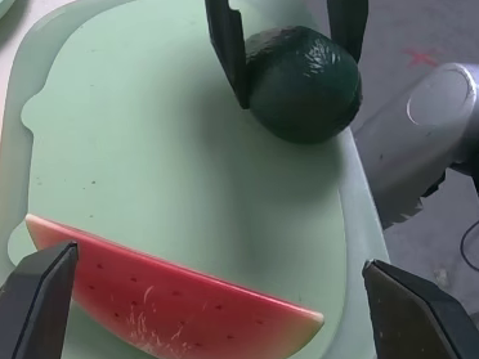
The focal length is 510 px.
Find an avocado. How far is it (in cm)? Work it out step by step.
Location: (304, 79)
Edge pixels: (301, 25), (307, 141)
Span in pixels = sqrt((307 - 301)**2 + (141 - 25)**2) = 116 px
True span ~ 6.2 cm
Depth = focal length * true span / span in pixels = 510 * 6.2 / 116 = 27.3 cm
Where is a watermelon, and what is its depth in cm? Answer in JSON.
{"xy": [193, 319], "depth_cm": 18.4}
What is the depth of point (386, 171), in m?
0.522
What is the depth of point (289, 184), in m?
0.262
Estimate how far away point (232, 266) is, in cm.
24.3
